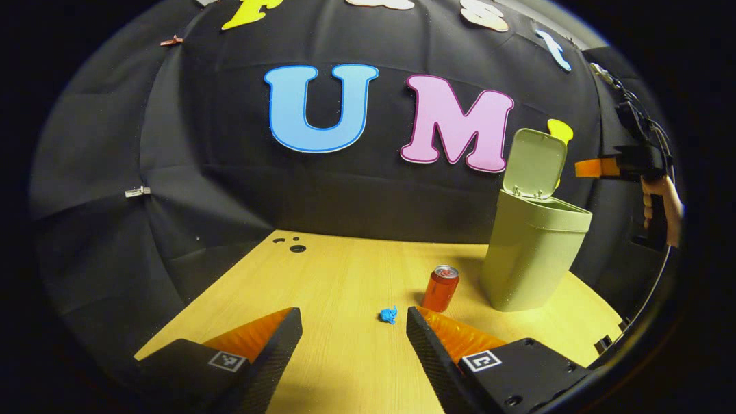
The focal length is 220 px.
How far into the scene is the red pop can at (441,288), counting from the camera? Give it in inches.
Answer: Roughly 15.5 inches.
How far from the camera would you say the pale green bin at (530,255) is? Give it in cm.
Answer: Approximately 33.3 centimeters.
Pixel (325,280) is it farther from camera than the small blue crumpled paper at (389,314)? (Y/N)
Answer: Y
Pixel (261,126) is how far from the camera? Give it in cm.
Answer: Around 56.3 centimeters.
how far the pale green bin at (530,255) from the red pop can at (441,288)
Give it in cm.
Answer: Approximately 19.8 centimeters.
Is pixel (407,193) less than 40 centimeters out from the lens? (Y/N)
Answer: N
